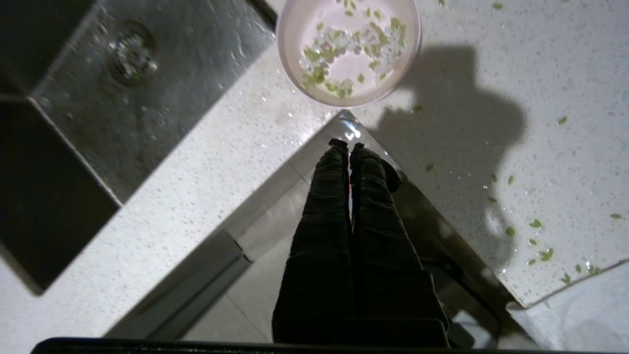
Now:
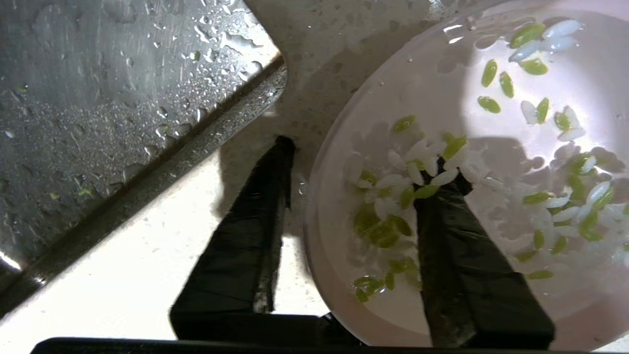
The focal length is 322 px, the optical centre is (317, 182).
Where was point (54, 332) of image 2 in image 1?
[177, 169]
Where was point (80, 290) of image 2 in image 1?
[191, 141]
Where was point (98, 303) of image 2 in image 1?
[198, 147]
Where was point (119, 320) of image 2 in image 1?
[205, 157]
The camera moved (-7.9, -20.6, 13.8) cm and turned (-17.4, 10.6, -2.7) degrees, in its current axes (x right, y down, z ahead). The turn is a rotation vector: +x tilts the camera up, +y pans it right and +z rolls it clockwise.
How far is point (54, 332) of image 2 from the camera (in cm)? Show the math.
Same point in image 1: (177, 169)
Lens distortion: small
With the camera's turn undone = (177, 169) rotated by (17.4, -10.6, 2.7) degrees = (89, 49)
Parallax in y = 49 - 332 = -283 px
Pixels from centre = 49 - 182 = -133 px
Depth = (focal length * move down - pixels from centre * move ahead) / parallax = (322 * (-20.6) - (-133) * 13.8) / (-283) = (-6633.2 - (-1835.4)) / (-283) = -4797.8 / (-283) = 17.0 cm
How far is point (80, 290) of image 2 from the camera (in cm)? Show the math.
Same point in image 1: (191, 141)
Lens distortion: small
With the camera's turn undone = (191, 141) rotated by (17.4, -10.6, 2.7) degrees = (103, 14)
Parallax in y = 14 - 290 = -276 px
Pixels from centre = 14 - 182 = -168 px
Depth = (focal length * move down - pixels from centre * move ahead) / parallax = (322 * (-20.6) - (-168) * 13.8) / (-276) = (-6633.2 - (-2318.4)) / (-276) = -4314.8 / (-276) = 15.6 cm
